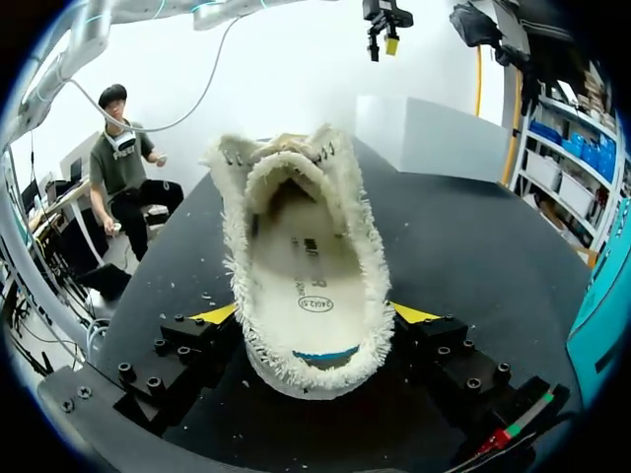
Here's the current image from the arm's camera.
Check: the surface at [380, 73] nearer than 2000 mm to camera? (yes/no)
Yes
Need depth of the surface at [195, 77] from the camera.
1001 mm
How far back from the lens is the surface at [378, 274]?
90 mm
